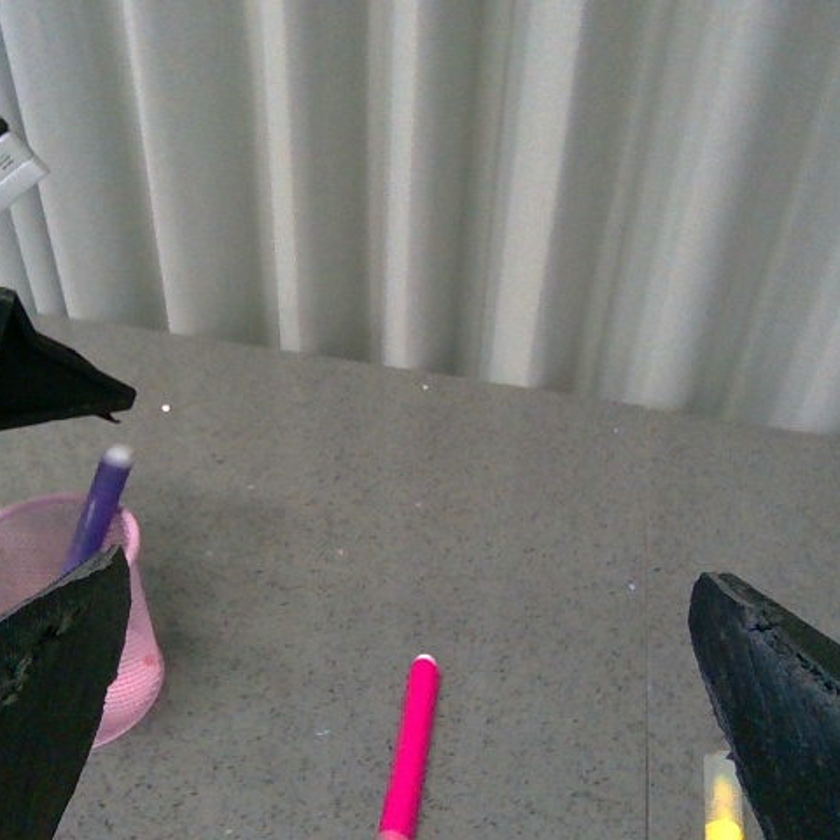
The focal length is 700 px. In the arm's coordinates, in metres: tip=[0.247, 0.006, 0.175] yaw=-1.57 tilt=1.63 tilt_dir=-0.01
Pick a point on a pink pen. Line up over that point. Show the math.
Pink pen: pixel (403, 795)
Spot straight below the gripper: below the image
Offset right in the image: about 0.008 m
Offset up in the image: about 0.128 m
Image right, in the arm's axes = (cos(yaw), sin(yaw)) = (cos(-1.57), sin(-1.57)) = (0.001, -1.000)
Image up, in the arm's axes = (-sin(yaw), cos(yaw)) = (1.000, 0.001)
Move = offset right * image right + offset up * image up = 0.008 * (0.001, -1.000) + 0.128 * (1.000, 0.001) = (0.128, -0.008) m
Goal = tip + move = (0.247, 0.006) + (0.128, -0.008) = (0.375, -0.002) m
Length of the move = sqrt(0.128^2 + (-0.008)^2) = 0.128 m
Already lined up (within 0.02 m)? 0.128 >= 0.02, so no
